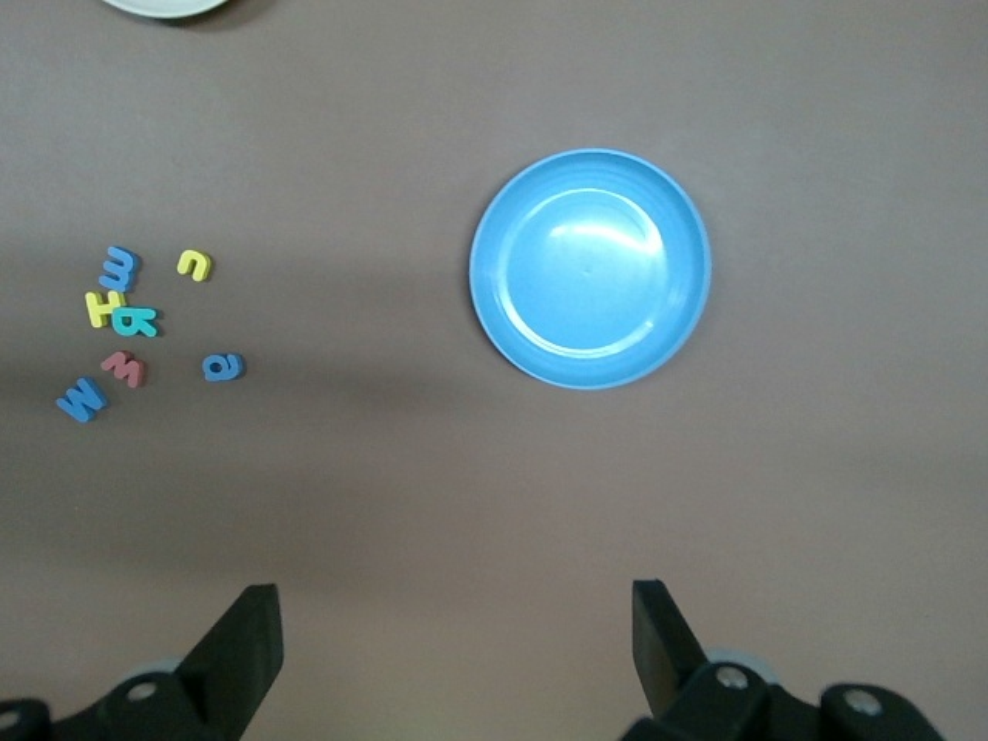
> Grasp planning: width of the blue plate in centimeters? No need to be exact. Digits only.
20
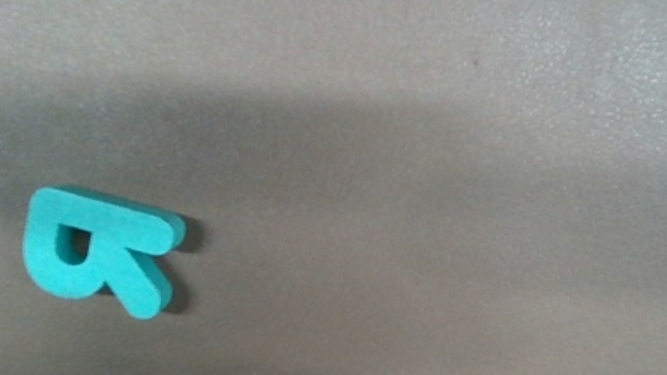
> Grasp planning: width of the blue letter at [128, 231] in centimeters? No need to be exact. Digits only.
3
